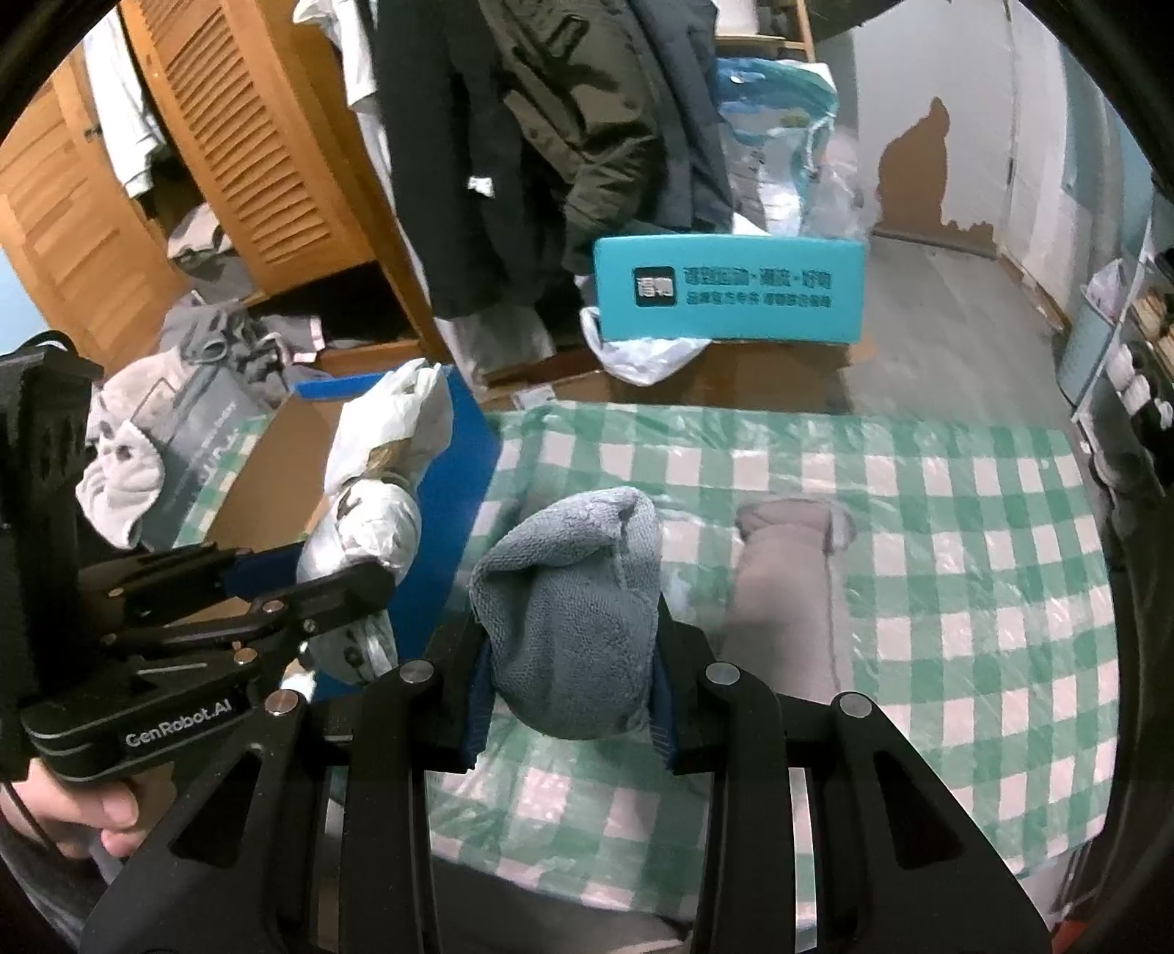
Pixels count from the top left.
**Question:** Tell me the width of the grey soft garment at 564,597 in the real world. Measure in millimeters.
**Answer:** 39 mm

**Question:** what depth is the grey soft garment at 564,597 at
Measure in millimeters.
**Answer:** 89 mm

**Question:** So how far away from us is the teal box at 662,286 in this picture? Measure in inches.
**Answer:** 20.0 in

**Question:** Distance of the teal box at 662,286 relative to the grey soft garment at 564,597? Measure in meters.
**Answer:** 0.502 m

